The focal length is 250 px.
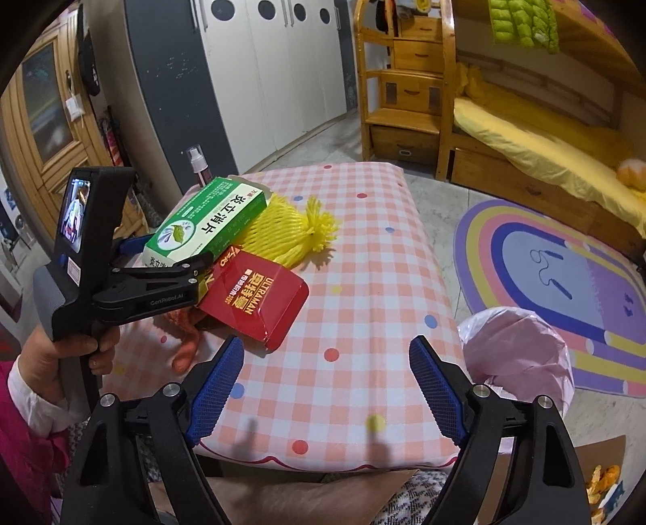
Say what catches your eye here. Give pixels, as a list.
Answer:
- small lit screen (75,210)
- pink sleeve (28,436)

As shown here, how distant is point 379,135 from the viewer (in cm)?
123.2

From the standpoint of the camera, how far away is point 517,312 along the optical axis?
351 mm

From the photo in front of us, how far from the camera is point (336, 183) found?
1.282ft

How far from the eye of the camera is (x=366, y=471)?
138mm

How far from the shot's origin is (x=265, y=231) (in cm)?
27.2

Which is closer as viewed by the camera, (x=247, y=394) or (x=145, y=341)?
(x=247, y=394)

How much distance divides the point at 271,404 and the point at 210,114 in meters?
1.30

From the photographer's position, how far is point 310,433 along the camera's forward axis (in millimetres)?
158

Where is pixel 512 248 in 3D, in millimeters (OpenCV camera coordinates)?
(751, -104, 795)

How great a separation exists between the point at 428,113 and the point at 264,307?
5.089 ft

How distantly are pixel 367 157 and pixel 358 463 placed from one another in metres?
1.45

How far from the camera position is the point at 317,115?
5.724 ft

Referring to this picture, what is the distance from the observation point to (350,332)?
0.701 feet

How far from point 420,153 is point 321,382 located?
138.8 cm

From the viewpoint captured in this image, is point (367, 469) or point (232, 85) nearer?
point (367, 469)

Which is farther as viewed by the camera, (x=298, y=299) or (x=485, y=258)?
(x=485, y=258)

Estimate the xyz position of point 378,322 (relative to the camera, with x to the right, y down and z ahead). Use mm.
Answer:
(46, 43, 217)
